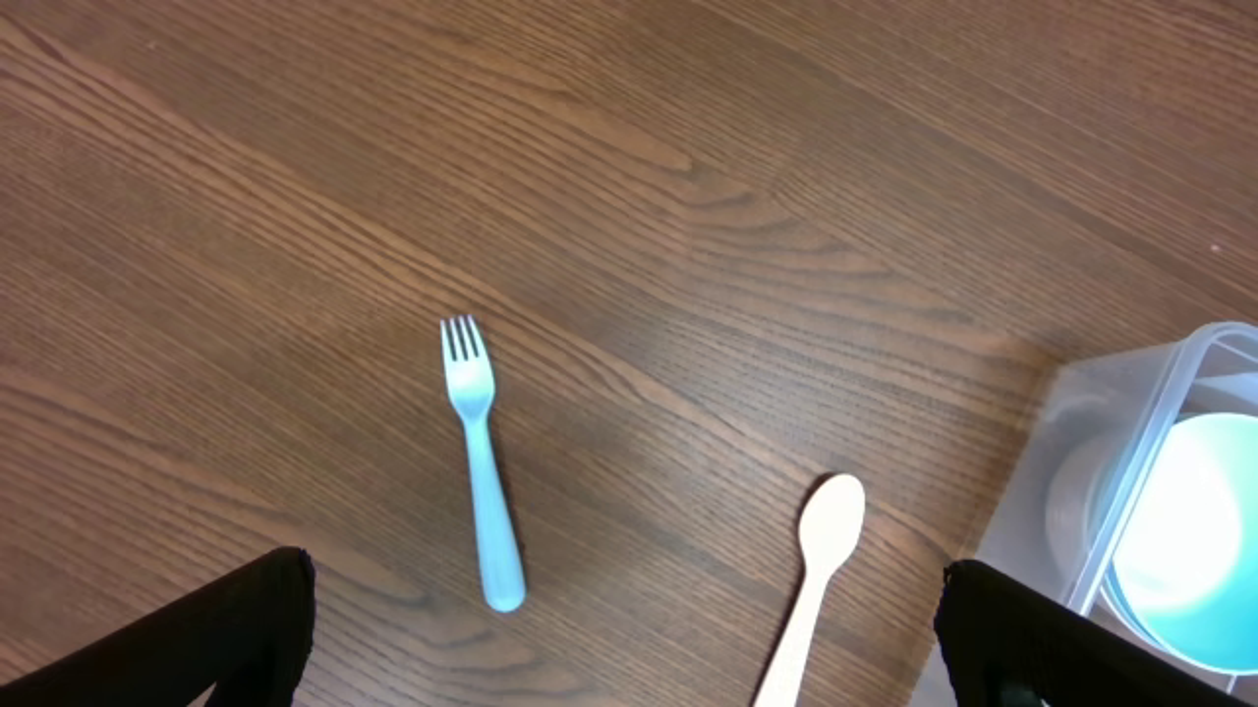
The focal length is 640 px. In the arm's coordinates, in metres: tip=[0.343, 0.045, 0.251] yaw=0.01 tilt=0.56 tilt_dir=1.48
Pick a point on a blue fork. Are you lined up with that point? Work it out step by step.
Blue fork: pixel (468, 374)
Going straight down, the gripper lands at: (599, 462)
Gap right in the image ~ -0.072 m
Gap up in the image ~ 0.048 m
Image right, in the arm's axes = (cos(yaw), sin(yaw)) = (cos(0.01), sin(0.01)) = (1.000, 0.010)
Image up, in the arm's axes = (-sin(yaw), cos(yaw)) = (-0.010, 1.000)
Move = gap right * image right + gap up * image up = -0.072 * (1.000, 0.010) + 0.048 * (-0.010, 1.000) = (-0.072, 0.047) m
Goal = tip + move = (0.343, 0.045) + (-0.072, 0.047) = (0.271, 0.092) m
Length of the move = sqrt((-0.072)**2 + 0.047**2) = 0.086 m
Lined up (within 0.02 m)? 0.086 >= 0.02, so no
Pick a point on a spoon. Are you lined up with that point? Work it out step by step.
Spoon: pixel (832, 519)
Going straight down, the gripper lands at: (599, 462)
Gap right in the image ~ 0.126 m
Gap up in the image ~ -0.029 m
Image right, in the arm's axes = (cos(yaw), sin(yaw)) = (cos(0.01), sin(0.01)) = (1.000, 0.010)
Image up, in the arm's axes = (-sin(yaw), cos(yaw)) = (-0.010, 1.000)
Move = gap right * image right + gap up * image up = 0.126 * (1.000, 0.010) + (-0.029) * (-0.010, 1.000) = (0.126, -0.028) m
Goal = tip + move = (0.343, 0.045) + (0.126, -0.028) = (0.469, 0.017) m
Length of the move = sqrt(0.126**2 + (-0.028)**2) = 0.129 m
Lined up (within 0.02 m)? 0.129 >= 0.02, so no
